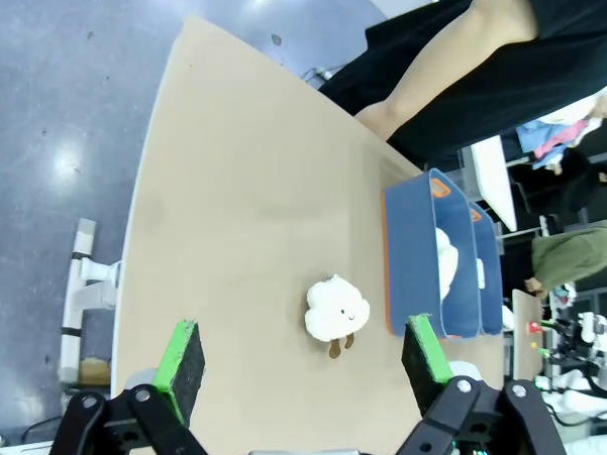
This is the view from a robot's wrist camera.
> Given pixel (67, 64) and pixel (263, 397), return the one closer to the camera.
Pixel (263, 397)
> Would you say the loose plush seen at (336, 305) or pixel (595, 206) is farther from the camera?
Pixel (595, 206)
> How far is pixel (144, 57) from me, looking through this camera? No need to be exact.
1.21 metres
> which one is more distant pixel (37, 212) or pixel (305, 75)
Pixel (305, 75)
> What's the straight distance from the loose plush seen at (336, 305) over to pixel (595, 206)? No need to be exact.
4.35 metres
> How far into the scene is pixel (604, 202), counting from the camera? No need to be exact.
3.16 metres
